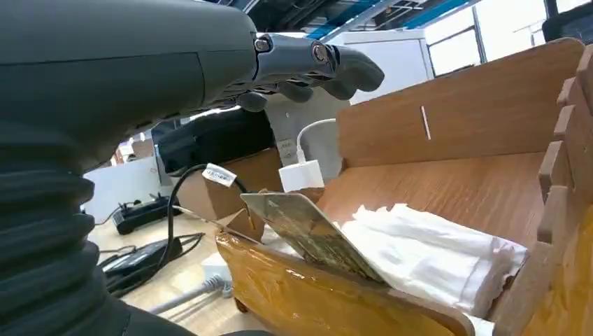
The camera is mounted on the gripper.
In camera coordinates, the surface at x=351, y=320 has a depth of 123 mm.
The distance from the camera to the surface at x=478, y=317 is 118 mm.
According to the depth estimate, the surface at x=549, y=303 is 90 mm from the camera.
